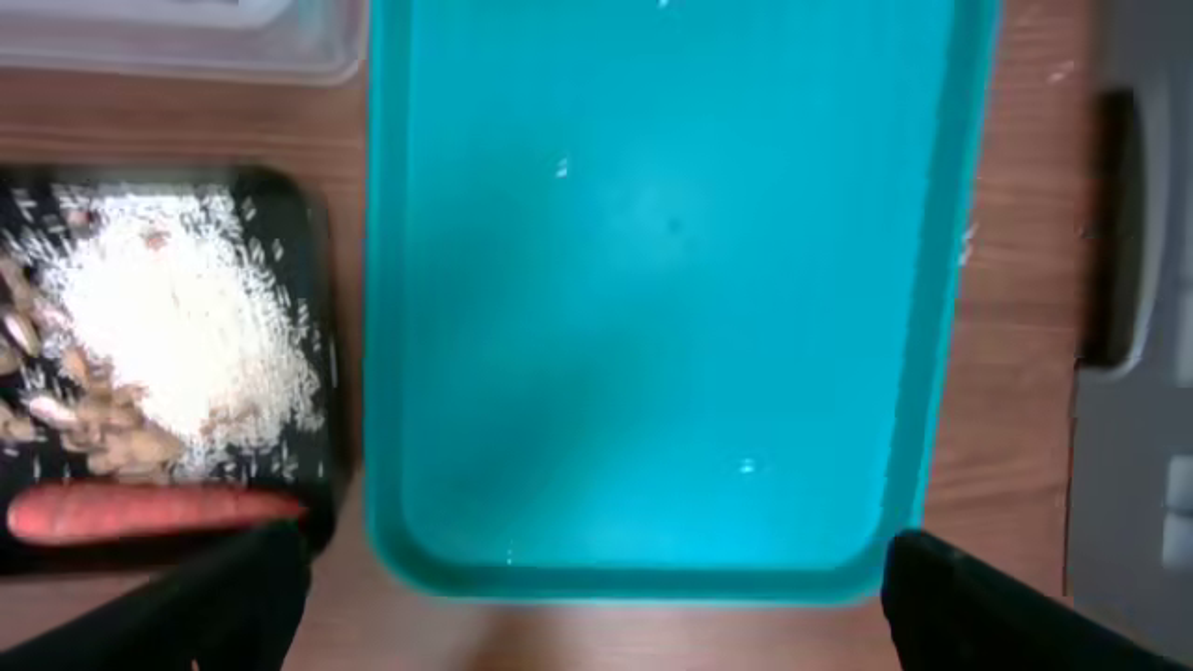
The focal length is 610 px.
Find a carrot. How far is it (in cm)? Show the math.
Position in the image: (150, 511)
Endpoints: (155, 485), (158, 535)
Apparent size = √((158 − 155)² + (535 − 485)²) = 50 px
True size ≈ 2.5 cm
Distance from the camera = focal length × true size / apparent size = 610 × 2.5 / 50 = 30.5 cm
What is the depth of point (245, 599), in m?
0.08
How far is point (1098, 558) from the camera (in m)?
0.35
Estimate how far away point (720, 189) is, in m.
0.32
